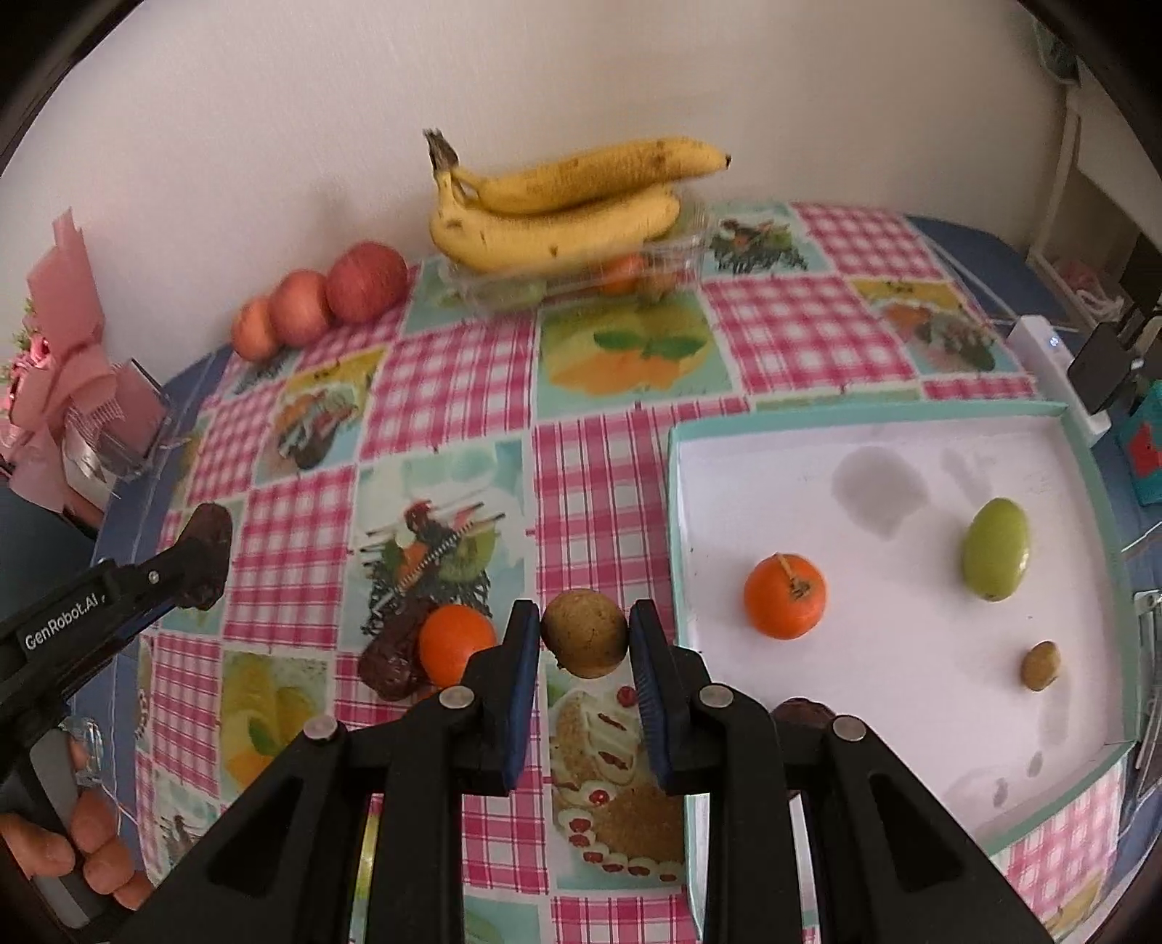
To fit around the small brown nut-like fruit near (582, 624), the fingers should spread two centimetres.
The distance from the camera to the orange near (454, 630) comes out to eighteen centimetres.
